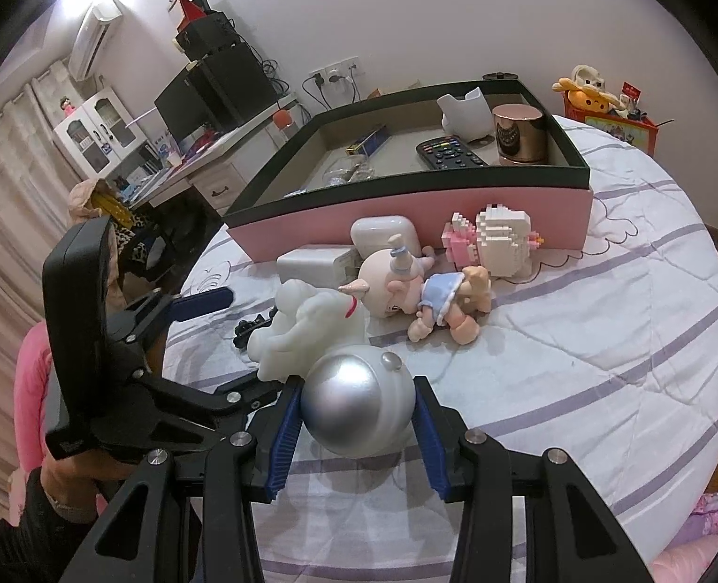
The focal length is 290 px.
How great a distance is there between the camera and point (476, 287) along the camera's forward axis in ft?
0.45

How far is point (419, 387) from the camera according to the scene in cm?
10.4

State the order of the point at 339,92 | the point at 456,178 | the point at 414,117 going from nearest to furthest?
the point at 456,178
the point at 414,117
the point at 339,92

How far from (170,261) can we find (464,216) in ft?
5.71

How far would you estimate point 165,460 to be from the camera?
0.186ft

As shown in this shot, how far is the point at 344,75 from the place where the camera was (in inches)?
38.17

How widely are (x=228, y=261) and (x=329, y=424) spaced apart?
0.25 m

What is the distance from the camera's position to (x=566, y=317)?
0.12 metres

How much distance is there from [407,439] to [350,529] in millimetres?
53

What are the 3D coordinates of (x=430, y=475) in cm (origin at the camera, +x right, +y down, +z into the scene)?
(2.2, 5.4, 7.1)

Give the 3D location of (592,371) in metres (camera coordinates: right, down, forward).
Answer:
(0.114, 0.036, 0.103)

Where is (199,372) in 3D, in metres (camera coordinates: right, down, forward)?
(-0.129, 0.063, 0.201)

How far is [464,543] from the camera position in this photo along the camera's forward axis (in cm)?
4.0

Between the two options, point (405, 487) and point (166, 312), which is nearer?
point (405, 487)

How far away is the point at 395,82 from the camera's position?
936 millimetres

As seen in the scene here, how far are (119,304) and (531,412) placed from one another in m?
1.86

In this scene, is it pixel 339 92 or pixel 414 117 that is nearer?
pixel 414 117

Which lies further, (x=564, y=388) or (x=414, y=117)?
(x=414, y=117)

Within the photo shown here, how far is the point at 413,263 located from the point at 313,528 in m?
0.14

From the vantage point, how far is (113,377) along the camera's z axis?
0.341 feet

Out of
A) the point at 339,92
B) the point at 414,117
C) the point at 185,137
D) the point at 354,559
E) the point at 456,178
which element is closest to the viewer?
the point at 354,559

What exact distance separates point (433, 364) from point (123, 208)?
6.734 ft

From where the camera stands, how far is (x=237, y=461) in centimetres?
6.2
